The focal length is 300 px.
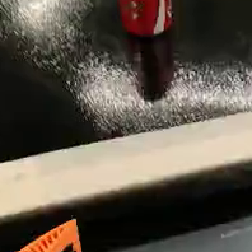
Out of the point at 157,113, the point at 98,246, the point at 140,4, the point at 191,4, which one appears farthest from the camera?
the point at 191,4

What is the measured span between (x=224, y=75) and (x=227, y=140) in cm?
9.0

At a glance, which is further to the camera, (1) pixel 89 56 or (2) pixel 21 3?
(2) pixel 21 3

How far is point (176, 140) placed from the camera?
0.892 ft

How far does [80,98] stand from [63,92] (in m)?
0.022

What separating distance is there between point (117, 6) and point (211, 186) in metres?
0.286

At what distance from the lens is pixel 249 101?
294 millimetres

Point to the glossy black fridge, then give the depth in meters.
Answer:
(221, 21), 0.382 meters

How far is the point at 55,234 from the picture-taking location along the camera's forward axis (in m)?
0.164

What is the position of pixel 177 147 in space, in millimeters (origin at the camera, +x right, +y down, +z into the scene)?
(46, 19, 267)

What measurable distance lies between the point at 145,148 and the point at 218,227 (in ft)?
0.310

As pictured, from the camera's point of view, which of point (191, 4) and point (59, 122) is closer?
point (59, 122)

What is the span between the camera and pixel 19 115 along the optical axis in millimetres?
325

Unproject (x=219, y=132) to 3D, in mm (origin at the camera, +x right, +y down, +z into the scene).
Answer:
(86, 6, 270)

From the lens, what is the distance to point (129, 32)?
1.273ft

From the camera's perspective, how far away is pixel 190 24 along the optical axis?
1.264ft

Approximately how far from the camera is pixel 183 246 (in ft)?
0.879

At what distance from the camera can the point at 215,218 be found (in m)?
0.244
